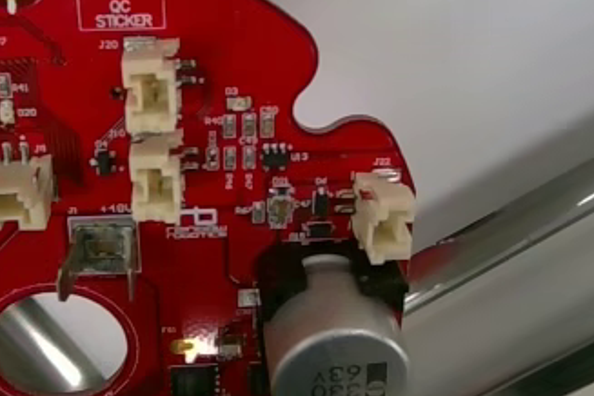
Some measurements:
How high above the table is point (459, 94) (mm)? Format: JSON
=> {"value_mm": 0}
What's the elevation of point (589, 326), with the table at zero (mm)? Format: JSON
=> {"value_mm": 27}
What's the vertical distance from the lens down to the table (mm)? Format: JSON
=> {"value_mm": 135}
